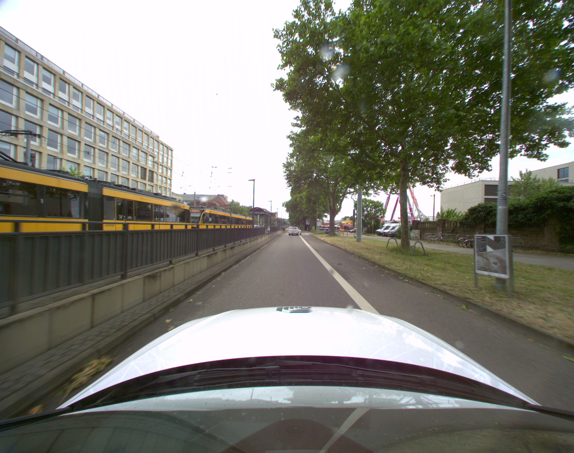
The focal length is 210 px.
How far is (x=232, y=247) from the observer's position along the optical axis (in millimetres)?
9862

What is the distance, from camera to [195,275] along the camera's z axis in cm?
603

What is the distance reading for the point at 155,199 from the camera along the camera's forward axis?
16.9 metres

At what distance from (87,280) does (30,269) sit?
739 mm

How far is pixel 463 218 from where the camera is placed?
1925 centimetres

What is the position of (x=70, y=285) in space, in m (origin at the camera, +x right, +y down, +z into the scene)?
(-2.82, 0.76, 2.74)

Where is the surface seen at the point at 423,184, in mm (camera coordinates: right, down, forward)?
(9997, -3067, 16235)

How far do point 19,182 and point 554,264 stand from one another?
69.8 ft

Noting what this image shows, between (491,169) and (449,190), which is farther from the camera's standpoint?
(449,190)

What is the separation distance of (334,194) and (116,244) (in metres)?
31.7

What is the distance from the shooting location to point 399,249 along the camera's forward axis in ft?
39.4

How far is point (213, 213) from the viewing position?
96.2 feet

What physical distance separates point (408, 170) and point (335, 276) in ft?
37.1

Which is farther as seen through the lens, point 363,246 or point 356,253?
point 363,246

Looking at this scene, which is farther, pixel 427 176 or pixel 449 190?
pixel 449 190

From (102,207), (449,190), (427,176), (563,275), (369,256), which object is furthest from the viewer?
(449,190)

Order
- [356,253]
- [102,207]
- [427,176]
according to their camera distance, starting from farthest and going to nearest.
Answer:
[427,176] > [102,207] > [356,253]

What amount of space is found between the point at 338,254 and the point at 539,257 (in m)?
9.64

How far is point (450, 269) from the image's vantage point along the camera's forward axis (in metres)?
6.99

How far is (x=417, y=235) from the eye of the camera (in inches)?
1002

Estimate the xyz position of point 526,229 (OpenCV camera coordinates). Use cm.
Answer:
(1542, 30, 1405)

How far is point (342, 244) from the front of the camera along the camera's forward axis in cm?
1658

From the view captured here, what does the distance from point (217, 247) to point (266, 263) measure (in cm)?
203
